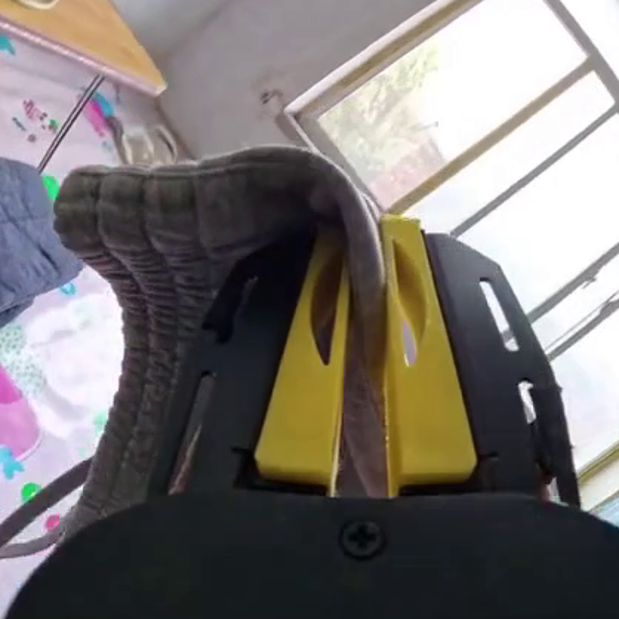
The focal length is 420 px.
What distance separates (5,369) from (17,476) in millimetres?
137

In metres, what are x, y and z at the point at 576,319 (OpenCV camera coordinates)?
(1.155, 0.086, 1.589)

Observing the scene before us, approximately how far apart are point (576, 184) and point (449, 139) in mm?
580

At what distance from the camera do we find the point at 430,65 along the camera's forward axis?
53.22 inches

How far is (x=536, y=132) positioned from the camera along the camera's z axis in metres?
1.378

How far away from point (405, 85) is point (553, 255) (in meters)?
0.931

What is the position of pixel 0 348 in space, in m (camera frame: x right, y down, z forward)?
(-0.391, 0.067, 0.455)

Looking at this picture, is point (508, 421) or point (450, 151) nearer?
point (508, 421)

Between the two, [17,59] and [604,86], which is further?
[604,86]

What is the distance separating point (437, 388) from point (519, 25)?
5.855 feet

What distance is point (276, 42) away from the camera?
4.094 ft

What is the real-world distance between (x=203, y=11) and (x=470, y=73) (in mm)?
1052

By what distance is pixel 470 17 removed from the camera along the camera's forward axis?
1.255 metres

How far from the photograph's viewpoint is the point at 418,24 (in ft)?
4.104

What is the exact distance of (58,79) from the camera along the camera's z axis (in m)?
0.865

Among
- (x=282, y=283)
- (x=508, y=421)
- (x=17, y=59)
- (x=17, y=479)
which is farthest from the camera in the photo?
(x=17, y=59)

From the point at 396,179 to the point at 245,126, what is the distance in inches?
24.05

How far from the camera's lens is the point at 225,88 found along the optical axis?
1329 millimetres

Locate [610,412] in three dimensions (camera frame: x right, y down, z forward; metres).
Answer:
(1.436, 0.573, 1.689)

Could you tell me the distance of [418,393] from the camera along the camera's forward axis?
0.077 meters

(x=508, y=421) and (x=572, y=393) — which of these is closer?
(x=508, y=421)

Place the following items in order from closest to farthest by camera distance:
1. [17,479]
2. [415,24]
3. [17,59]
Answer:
[17,479] → [17,59] → [415,24]

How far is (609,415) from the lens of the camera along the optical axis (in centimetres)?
169.4
